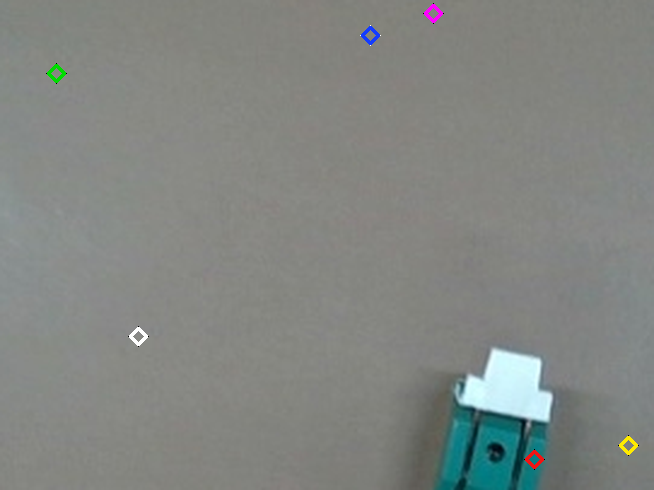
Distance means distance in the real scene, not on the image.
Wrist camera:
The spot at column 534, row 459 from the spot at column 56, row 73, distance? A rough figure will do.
31 cm.
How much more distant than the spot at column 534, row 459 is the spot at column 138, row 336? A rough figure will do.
7 cm.
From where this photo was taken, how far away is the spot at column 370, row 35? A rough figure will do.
49 cm.
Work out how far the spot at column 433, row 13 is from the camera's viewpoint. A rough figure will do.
49 cm.
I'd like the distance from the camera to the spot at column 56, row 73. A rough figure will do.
50 cm.
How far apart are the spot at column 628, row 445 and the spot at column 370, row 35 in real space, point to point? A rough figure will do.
24 cm.
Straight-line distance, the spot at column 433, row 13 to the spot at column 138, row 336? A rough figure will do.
22 cm.
